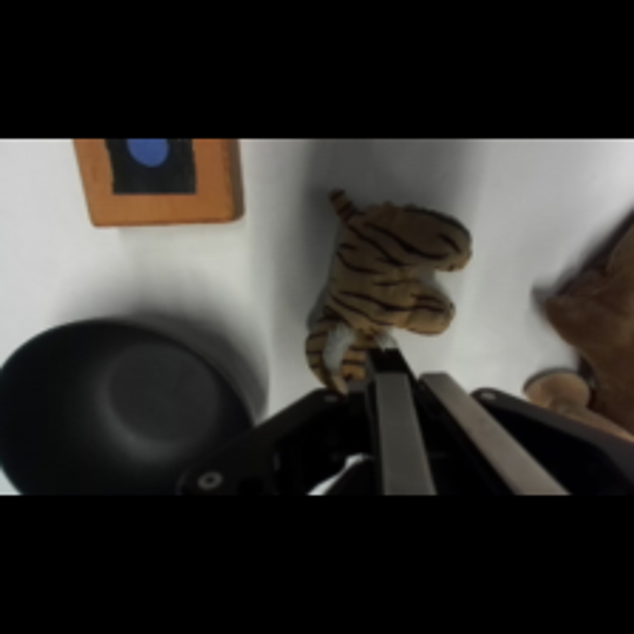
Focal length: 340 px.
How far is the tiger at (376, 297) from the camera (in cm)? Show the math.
Real span: about 8.3 cm
Endpoints: (328, 288), (453, 313)
Apparent span = sqrt((453 - 328)^2 + (313 - 288)^2) = 127 px
Depth = focal length * real span / apparent span = 340 * 8.3 / 127 = 22.2 cm
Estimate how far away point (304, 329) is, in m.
0.28
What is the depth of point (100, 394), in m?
0.29
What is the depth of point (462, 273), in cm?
26.3
